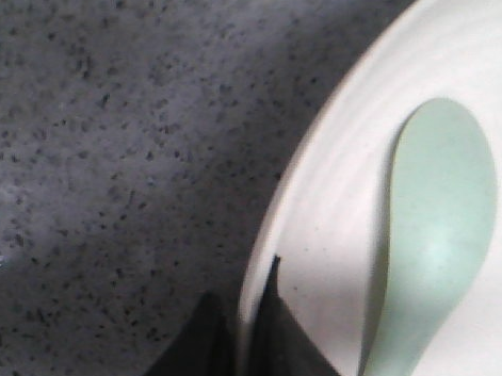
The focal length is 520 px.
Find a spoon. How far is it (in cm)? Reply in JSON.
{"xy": [443, 184], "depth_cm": 16.8}
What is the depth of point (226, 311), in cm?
16.1
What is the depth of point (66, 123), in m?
0.147
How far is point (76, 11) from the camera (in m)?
0.145
